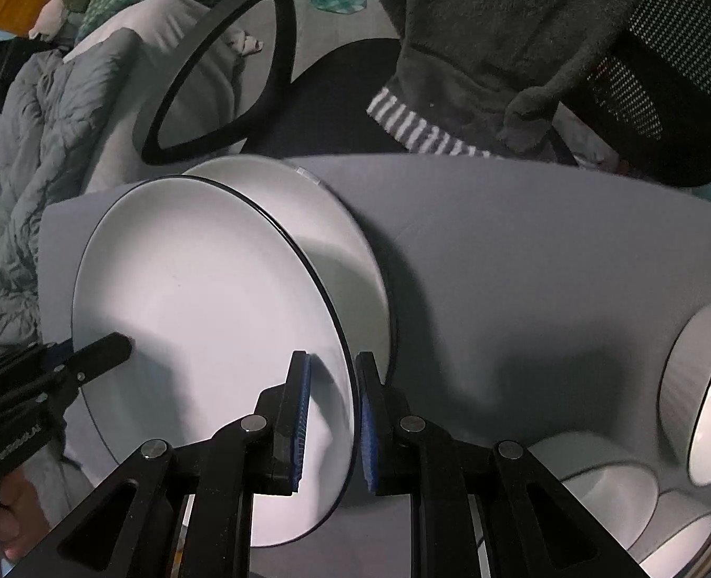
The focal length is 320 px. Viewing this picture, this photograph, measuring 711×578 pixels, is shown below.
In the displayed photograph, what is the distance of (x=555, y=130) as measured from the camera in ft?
1.008

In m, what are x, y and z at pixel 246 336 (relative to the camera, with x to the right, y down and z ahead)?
(-0.047, 0.020, 0.133)

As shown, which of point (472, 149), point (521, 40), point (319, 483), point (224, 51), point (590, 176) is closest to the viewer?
point (319, 483)

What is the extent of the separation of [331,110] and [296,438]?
40.5 centimetres

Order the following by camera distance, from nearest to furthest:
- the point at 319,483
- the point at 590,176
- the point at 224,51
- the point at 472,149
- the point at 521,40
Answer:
the point at 319,483, the point at 590,176, the point at 521,40, the point at 472,149, the point at 224,51

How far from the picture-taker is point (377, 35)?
0.766 m

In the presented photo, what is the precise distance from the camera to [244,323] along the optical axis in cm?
13.3

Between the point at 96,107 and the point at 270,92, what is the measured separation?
479 millimetres

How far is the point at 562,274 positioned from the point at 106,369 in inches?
9.66

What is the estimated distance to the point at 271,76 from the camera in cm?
38.6

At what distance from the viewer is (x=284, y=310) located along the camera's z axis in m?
0.124

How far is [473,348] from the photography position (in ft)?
0.521

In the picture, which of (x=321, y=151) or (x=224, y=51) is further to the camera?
(x=224, y=51)

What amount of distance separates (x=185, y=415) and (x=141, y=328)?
5.4 centimetres

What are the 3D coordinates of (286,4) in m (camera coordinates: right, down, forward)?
(-0.078, -0.359, 0.286)

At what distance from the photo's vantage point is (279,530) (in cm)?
10.6

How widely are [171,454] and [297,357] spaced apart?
0.187 feet

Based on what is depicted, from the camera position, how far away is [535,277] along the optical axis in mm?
147

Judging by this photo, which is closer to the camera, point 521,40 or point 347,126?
point 521,40

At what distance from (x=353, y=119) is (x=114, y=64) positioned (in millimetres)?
628

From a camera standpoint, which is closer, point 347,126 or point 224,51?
point 347,126

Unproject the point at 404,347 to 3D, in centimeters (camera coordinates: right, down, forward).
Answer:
(2.6, 3.1, 16.8)

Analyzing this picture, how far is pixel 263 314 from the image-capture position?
129 mm
